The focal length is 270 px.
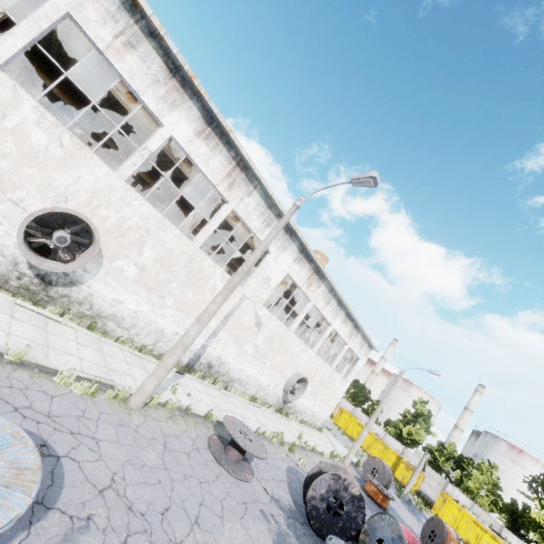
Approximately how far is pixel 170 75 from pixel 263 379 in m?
17.6

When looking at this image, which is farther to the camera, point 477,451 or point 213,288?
point 477,451

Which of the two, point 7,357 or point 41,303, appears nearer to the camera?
point 7,357

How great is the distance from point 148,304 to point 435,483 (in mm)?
44484

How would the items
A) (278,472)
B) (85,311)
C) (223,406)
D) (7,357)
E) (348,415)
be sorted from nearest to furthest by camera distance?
(7,357) → (85,311) → (278,472) → (223,406) → (348,415)

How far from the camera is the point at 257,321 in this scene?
16922 millimetres

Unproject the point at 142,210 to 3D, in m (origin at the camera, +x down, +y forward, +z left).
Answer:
(-2.48, 10.95, 5.22)

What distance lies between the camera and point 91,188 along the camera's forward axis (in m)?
9.71

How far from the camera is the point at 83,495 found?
4.88m

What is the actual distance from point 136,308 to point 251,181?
802cm

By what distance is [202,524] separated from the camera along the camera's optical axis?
6.20 metres

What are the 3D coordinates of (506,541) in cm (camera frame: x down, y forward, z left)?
(2745, 2775, -2389)

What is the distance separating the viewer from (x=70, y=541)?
4.14m

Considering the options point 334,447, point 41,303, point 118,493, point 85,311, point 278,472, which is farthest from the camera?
point 334,447

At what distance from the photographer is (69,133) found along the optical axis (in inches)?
351

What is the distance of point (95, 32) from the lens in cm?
855

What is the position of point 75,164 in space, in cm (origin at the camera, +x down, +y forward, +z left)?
(-365, 923, 668)

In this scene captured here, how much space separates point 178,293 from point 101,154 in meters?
28.1

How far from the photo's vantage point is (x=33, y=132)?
8391 mm

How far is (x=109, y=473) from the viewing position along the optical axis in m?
5.68

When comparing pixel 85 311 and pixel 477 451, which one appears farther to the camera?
pixel 477 451

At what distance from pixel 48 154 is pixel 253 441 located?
474 inches

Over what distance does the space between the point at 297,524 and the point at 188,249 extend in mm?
11123
